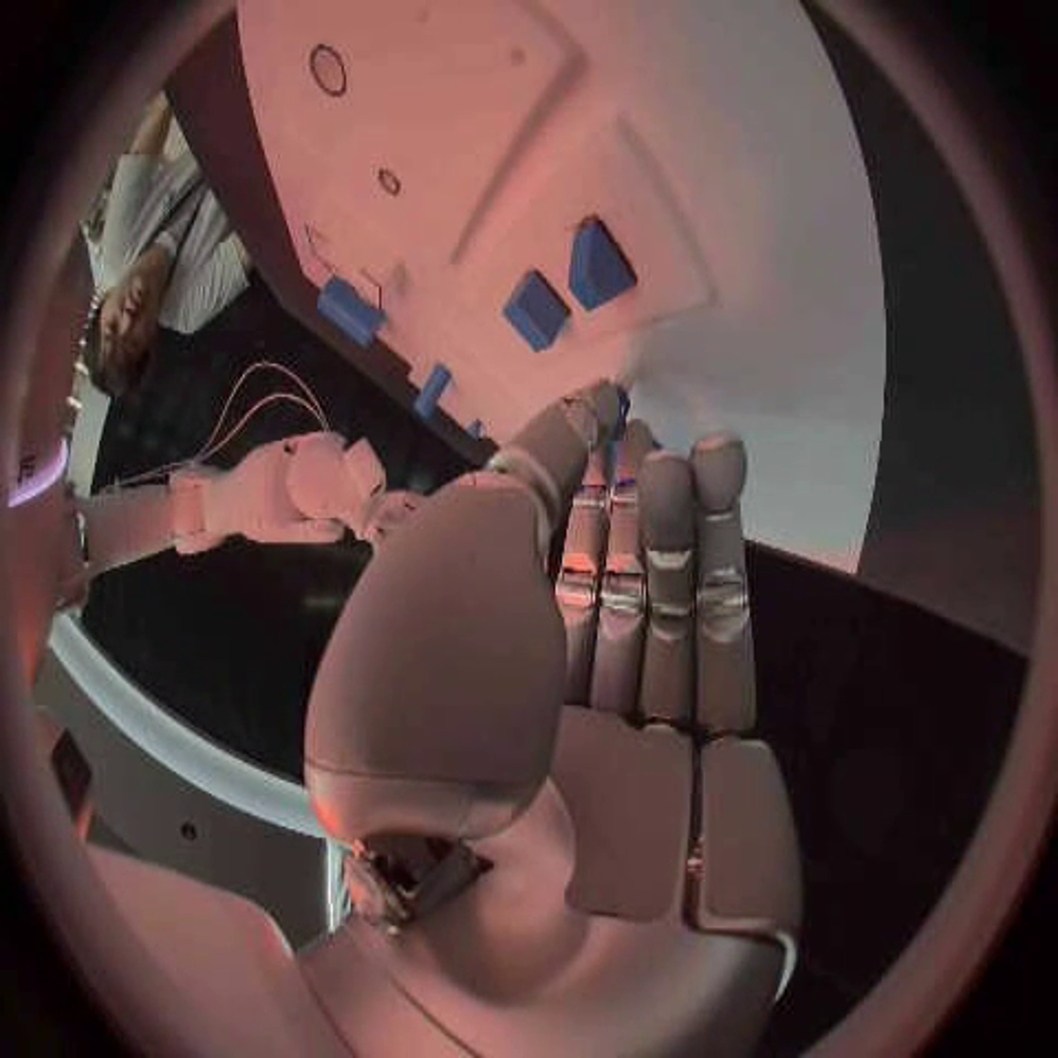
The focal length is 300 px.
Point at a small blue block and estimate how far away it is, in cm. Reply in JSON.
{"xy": [534, 309], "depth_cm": 10.3}
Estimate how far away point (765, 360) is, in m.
0.08
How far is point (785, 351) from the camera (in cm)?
7.1
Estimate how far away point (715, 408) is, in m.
0.12
